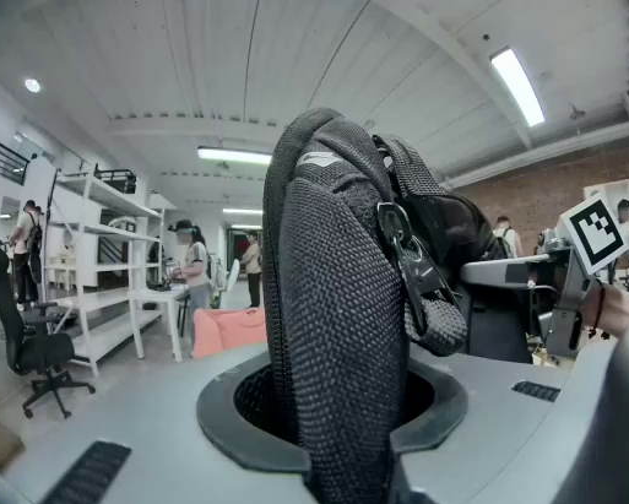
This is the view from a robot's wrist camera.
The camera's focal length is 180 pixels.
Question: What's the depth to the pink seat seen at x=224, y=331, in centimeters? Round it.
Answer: 91cm

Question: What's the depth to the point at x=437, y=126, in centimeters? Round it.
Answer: 199cm

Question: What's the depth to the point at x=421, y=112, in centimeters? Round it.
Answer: 178cm

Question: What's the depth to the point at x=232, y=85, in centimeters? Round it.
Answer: 145cm

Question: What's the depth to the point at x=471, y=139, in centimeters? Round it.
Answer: 208cm

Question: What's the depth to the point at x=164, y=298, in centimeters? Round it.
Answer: 161cm

